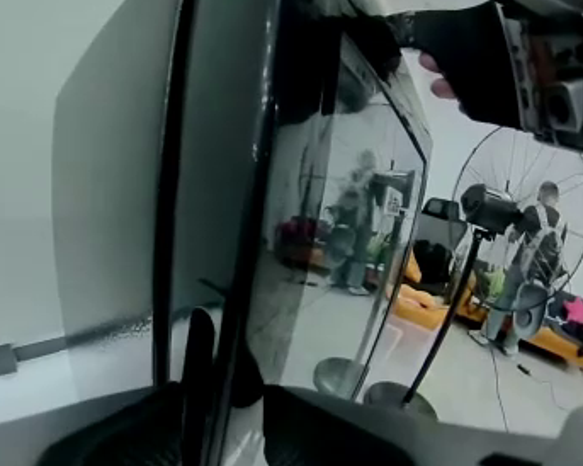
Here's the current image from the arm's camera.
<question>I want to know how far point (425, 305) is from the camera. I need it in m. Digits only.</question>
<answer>1.68</answer>
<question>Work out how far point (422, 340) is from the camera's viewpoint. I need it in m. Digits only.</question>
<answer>1.56</answer>
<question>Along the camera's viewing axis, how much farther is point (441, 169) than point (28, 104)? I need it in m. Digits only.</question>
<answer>2.35</answer>
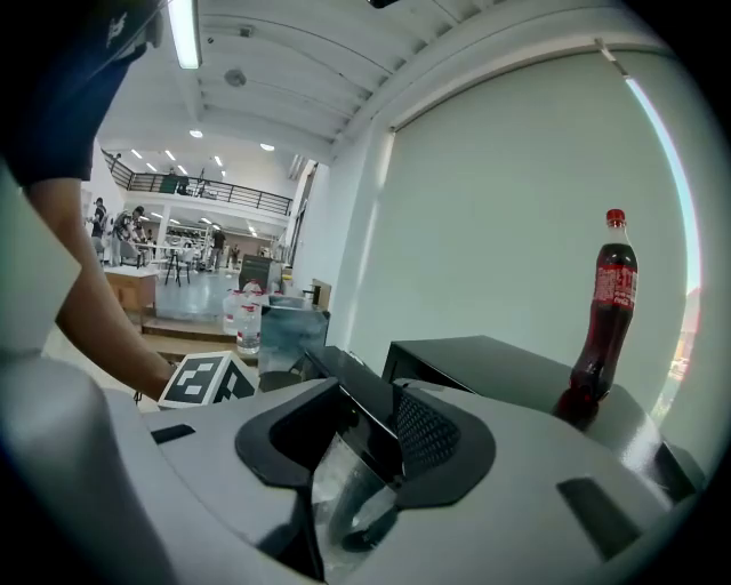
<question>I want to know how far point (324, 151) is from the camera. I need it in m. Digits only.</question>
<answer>1.99</answer>
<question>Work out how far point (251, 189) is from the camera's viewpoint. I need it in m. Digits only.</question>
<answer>4.74</answer>
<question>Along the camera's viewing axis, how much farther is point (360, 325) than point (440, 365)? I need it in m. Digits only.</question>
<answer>1.19</answer>
